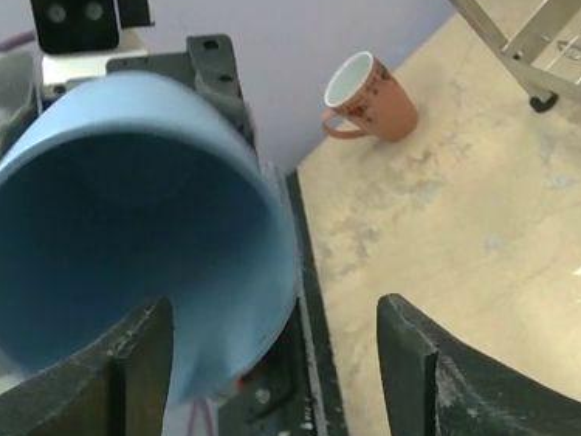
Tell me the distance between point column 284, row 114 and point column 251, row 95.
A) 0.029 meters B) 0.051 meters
B
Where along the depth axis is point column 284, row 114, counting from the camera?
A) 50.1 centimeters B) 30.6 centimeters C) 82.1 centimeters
C
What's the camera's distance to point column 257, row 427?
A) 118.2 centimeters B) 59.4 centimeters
B
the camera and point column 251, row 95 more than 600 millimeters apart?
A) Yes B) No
A
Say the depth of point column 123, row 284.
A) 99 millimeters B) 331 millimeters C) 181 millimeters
C
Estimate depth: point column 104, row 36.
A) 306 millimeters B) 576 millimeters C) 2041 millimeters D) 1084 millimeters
A
